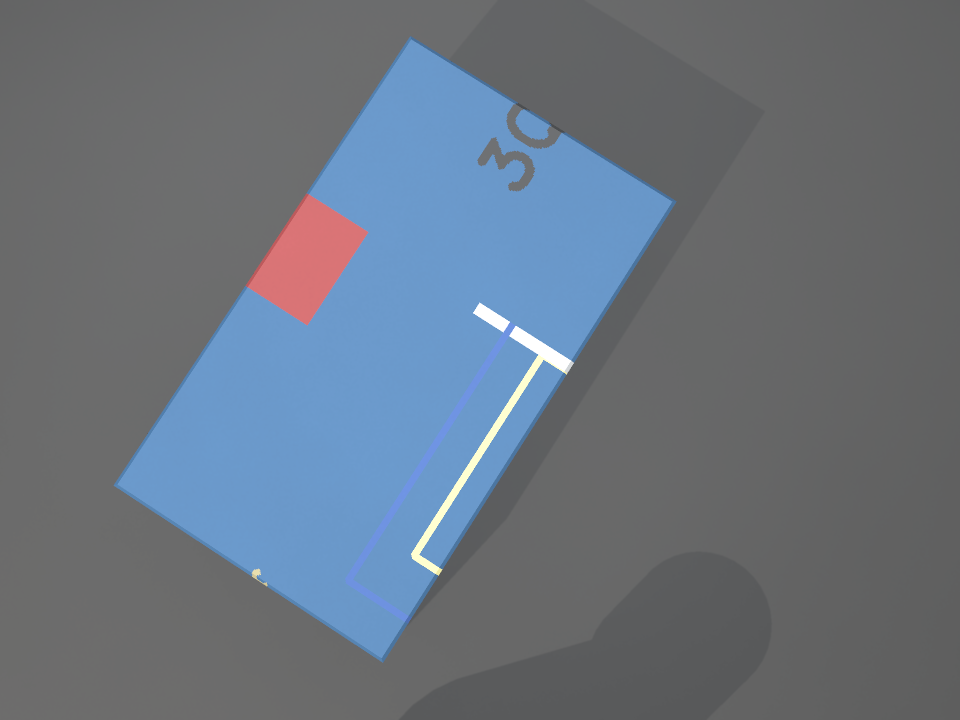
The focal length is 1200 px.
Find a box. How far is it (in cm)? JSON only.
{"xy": [395, 347], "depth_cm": 26.7}
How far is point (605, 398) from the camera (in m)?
0.308
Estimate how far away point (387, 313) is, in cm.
26.8
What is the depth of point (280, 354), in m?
0.267
